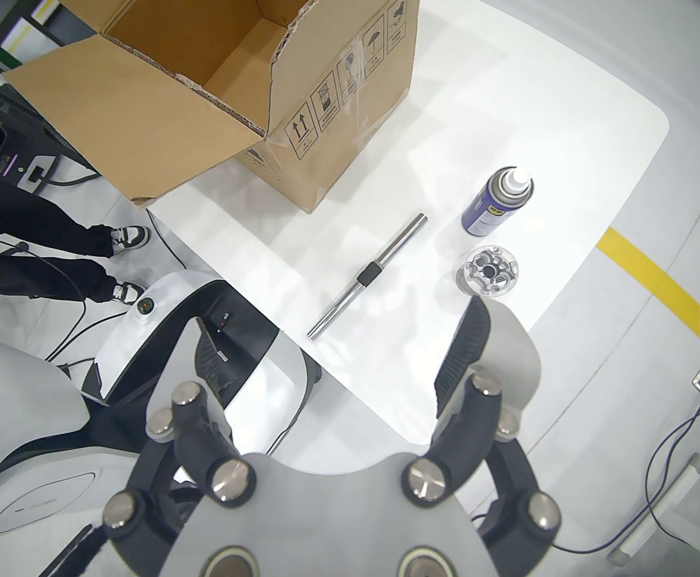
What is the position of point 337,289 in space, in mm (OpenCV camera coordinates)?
(-2, -4, 374)

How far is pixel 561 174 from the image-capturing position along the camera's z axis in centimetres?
33.4

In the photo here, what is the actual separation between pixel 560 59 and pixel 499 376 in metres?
0.543

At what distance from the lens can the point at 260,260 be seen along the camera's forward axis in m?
0.395

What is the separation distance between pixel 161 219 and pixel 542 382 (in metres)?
1.125

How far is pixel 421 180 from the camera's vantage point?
0.367 meters

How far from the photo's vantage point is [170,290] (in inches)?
28.04

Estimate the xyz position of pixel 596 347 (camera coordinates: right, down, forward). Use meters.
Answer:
(0.863, 0.173, 0.819)

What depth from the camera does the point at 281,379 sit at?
64.5cm

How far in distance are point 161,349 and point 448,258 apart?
0.760 metres

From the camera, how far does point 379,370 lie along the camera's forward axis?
35.5 centimetres

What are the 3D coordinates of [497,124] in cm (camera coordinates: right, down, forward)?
(23.0, -24.4, 35.3)

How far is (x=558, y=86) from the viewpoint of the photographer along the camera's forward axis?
341 mm

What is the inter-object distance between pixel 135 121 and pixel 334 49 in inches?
7.19

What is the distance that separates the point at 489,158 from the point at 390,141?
0.467 ft

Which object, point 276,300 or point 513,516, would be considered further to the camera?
point 276,300

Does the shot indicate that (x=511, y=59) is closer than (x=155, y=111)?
No

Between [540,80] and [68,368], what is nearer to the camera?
[540,80]

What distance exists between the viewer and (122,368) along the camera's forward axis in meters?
0.698

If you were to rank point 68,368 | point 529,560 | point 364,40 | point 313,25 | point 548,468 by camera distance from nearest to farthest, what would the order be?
point 529,560 → point 313,25 → point 364,40 → point 548,468 → point 68,368

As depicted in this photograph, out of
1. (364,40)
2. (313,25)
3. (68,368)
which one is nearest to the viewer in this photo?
(313,25)

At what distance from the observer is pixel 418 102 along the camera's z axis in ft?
1.232

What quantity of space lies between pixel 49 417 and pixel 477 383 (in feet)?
1.629
